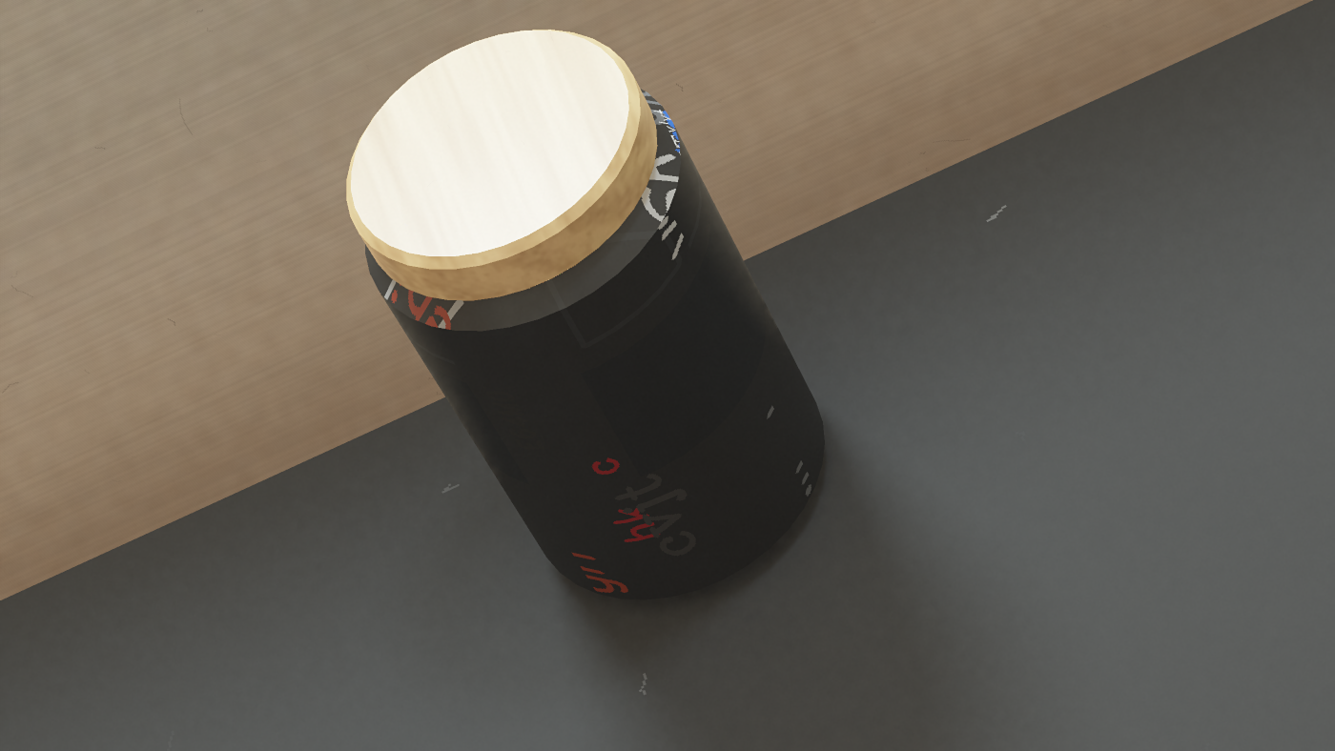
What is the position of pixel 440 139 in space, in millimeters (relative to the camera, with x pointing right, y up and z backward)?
(-52, 54, -835)

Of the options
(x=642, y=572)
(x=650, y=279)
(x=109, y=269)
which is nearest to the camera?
(x=650, y=279)

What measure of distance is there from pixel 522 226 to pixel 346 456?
0.180 meters

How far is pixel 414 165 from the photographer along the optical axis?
833 millimetres

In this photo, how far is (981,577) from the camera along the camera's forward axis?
34.37 inches

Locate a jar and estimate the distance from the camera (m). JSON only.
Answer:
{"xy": [586, 313], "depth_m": 0.820}

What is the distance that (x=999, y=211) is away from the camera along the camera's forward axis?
94.5 cm

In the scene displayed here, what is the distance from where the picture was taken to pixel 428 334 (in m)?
0.833

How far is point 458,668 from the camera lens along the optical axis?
0.912m

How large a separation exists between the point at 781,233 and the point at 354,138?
14.1 centimetres

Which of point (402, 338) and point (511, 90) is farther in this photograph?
point (402, 338)

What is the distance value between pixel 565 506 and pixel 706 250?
7.4 cm

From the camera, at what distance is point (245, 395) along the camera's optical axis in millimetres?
1086

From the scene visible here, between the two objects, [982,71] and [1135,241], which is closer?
[1135,241]

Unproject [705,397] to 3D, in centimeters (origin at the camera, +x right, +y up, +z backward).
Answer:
(0.9, -0.5, -85.4)

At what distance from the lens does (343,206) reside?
1046mm

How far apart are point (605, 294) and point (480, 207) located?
34 mm

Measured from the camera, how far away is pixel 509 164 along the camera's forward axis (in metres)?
0.822
